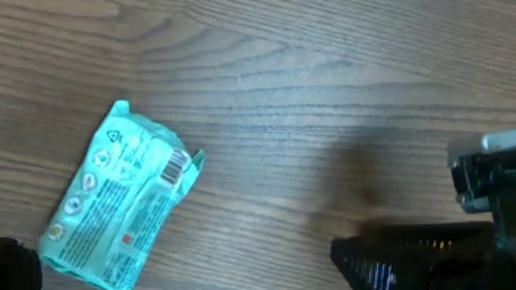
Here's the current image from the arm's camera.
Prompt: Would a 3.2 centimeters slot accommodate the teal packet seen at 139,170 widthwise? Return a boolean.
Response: false

